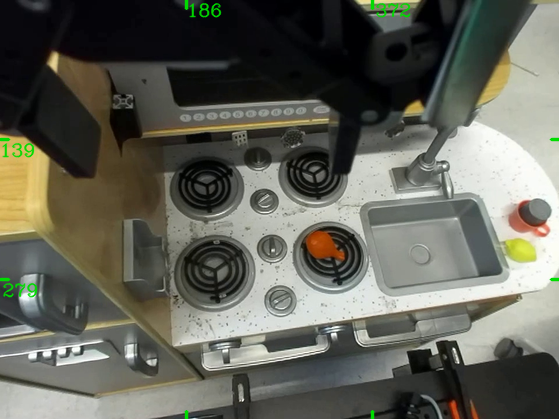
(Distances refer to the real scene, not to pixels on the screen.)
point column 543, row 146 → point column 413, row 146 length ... 109 cm
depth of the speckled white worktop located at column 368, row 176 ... 82 cm
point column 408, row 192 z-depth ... 81 cm
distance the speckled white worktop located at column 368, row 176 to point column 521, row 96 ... 129 cm
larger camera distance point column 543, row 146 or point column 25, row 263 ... point column 543, row 146
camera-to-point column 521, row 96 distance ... 174 cm
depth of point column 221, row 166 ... 80 cm
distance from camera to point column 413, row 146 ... 86 cm
